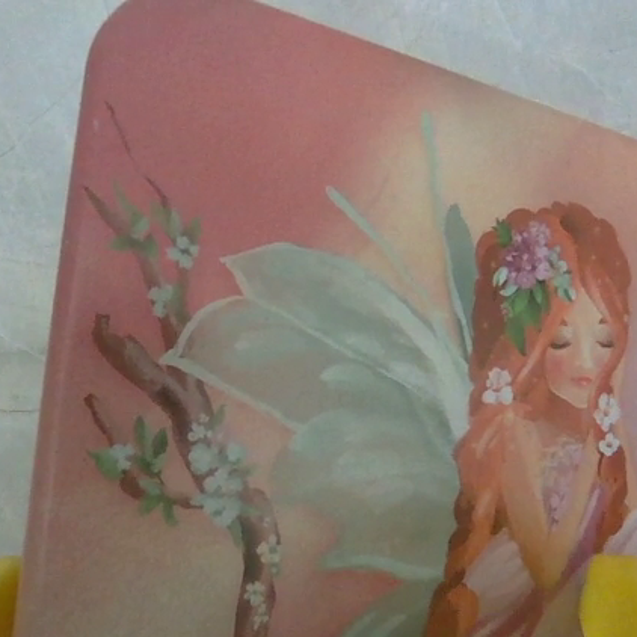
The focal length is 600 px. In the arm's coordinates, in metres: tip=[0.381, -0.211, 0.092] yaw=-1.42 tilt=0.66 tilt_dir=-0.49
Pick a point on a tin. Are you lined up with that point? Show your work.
Tin: pixel (334, 227)
Going straight down, the gripper lands at: (314, 588)
Offset right in the image ≈ -0.005 m, ignoring height (the point only appears right of the landing spot because of the viewpoint)
Offset up in the image ≈ 0.052 m
Image right, in the arm's axes = (cos(yaw), sin(yaw)) = (cos(-1.42), sin(-1.42)) = (0.150, -0.989)
Image up, in the arm's axes = (-sin(yaw), cos(yaw)) = (0.989, 0.150)
Move = offset right × image right + offset up × image up = -0.005 × (0.150, -0.989) + 0.052 × (0.989, 0.150) = (0.051, 0.013) m
New position = tip + move = (0.381, -0.211) + (0.051, 0.013) = (0.432, -0.198) m
Distance to move = √(0.051² + 0.013²) = 0.053 m
Lined up (within 0.02 m)? 0.053 ≥ 0.02, so no
